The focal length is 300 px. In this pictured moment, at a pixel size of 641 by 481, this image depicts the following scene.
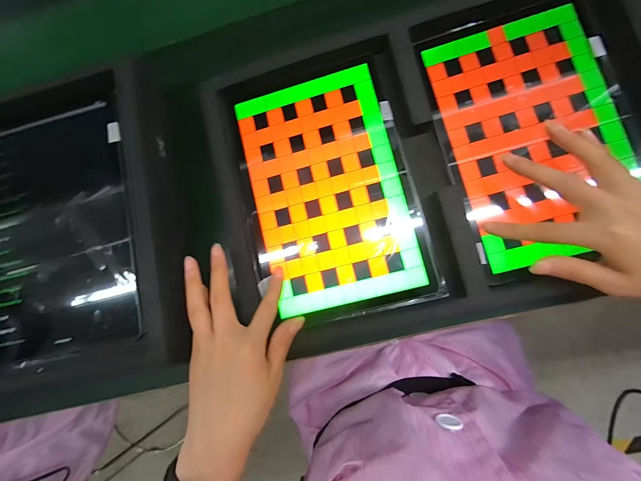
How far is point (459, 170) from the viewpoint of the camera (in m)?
0.29

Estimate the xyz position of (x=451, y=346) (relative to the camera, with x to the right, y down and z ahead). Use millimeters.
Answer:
(173, 140, 398)

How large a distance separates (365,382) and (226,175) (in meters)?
0.30

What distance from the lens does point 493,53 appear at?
0.978 feet

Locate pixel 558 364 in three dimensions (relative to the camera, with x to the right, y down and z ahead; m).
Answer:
(0.814, 0.422, 1.027)

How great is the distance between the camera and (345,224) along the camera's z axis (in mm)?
300

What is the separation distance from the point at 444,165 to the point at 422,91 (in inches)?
2.99

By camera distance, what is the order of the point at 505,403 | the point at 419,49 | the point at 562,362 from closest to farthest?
1. the point at 505,403
2. the point at 419,49
3. the point at 562,362

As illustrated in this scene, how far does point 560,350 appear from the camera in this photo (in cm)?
101.1

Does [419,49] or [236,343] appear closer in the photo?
[236,343]

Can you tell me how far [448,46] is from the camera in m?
0.30

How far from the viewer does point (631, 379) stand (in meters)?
0.85

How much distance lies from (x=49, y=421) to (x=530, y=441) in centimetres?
74.3

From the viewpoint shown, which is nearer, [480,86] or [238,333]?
[238,333]

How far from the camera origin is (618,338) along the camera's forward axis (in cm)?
85.7

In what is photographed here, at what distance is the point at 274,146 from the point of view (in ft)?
1.04

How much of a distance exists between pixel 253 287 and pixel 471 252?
204 mm

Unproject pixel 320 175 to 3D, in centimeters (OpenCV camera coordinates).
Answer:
(0.0, -6.7, 30.7)

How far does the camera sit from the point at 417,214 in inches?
11.40

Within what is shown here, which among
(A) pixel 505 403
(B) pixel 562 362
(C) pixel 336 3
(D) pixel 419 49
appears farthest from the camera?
(B) pixel 562 362

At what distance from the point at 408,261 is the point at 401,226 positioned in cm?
3.5

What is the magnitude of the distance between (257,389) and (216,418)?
3.5cm

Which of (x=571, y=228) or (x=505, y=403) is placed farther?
(x=505, y=403)
